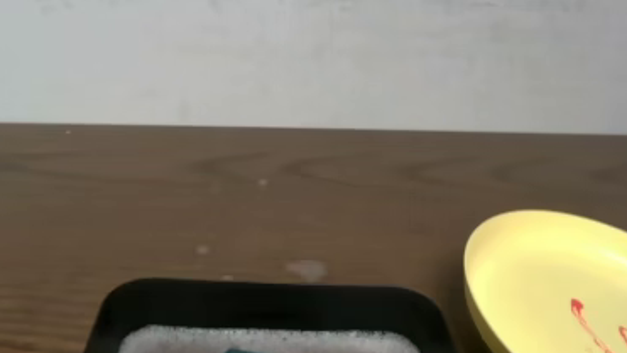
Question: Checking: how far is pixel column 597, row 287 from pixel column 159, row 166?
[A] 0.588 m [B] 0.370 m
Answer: [B] 0.370 m

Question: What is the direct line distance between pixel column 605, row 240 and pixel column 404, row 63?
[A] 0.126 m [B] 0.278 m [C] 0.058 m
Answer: [B] 0.278 m

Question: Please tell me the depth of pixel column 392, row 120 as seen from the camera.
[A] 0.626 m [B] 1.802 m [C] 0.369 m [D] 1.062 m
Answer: [A] 0.626 m

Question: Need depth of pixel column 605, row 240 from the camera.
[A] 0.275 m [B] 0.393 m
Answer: [B] 0.393 m

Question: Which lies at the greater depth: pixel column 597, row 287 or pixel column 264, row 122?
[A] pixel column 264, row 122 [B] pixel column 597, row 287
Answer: [A] pixel column 264, row 122

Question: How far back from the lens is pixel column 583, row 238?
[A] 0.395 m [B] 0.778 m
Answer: [A] 0.395 m

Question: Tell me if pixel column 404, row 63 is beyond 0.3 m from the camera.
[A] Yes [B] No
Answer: [A] Yes

